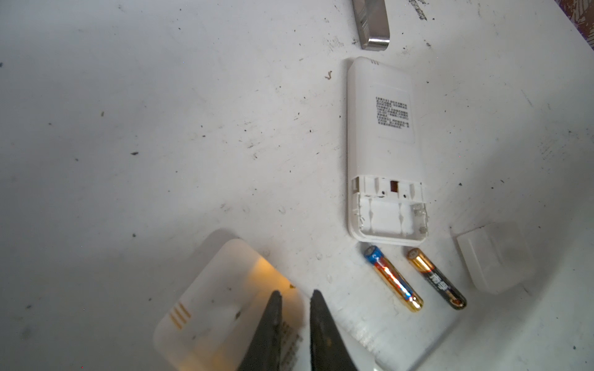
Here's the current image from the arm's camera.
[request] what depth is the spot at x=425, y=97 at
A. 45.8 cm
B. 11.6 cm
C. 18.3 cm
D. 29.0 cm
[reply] C
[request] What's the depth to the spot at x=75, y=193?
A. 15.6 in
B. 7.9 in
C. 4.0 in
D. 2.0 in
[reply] C
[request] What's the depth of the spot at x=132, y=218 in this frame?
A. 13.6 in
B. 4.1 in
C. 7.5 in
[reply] B
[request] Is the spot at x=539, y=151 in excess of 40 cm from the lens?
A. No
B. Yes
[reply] A
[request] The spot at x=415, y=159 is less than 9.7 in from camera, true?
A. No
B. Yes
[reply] B
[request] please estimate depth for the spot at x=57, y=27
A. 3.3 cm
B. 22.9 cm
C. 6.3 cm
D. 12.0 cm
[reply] D
